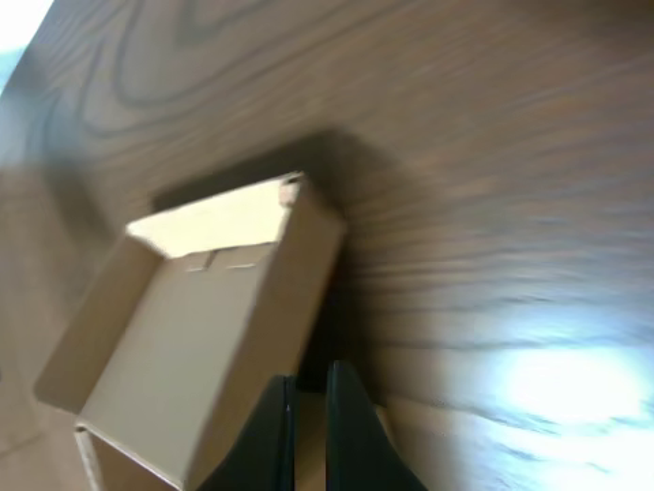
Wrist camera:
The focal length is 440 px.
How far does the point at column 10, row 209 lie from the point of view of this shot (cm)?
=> Its depth is about 64.5 centimetres.
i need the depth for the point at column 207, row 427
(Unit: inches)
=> It's about 6.4 inches away.
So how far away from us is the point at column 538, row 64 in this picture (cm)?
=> The point at column 538, row 64 sits about 15.0 centimetres away.
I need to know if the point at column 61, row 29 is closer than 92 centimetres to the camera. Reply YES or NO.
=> YES
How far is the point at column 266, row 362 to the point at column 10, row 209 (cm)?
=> About 66.2 centimetres apart.
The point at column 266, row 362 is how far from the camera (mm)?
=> The depth is 184 millimetres.
